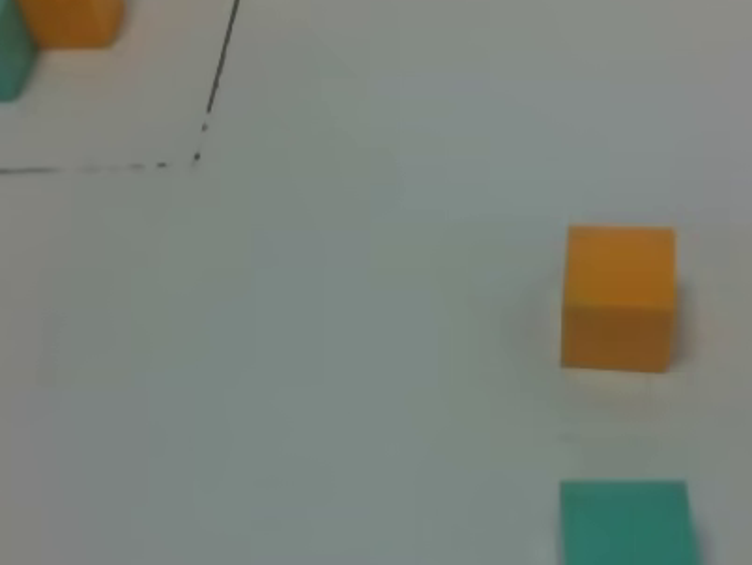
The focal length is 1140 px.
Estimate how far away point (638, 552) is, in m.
0.35
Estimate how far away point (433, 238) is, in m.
0.49
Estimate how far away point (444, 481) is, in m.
0.41
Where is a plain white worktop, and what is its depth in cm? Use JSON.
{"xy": [335, 395], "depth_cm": 43.9}
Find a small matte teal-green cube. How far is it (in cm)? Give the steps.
Pixel: (627, 560)
Opposite edges: (564, 564), (702, 564)
Size in pixels = 702 - 564 = 138 px
Real size ≈ 4.1 cm
Distance = focal length · real size / size in pixels = 1140 · 4.1 / 138 = 33.9 cm
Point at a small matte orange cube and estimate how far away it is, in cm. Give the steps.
Pixel: (618, 296)
Opposite edges: (618, 369), (622, 227)
Size in pixels = √((622 - 618)² + (369 - 227)²) = 142 px
Real size ≈ 5.4 cm
Distance = focal length · real size / size in pixels = 1140 · 5.4 / 142 = 43.4 cm
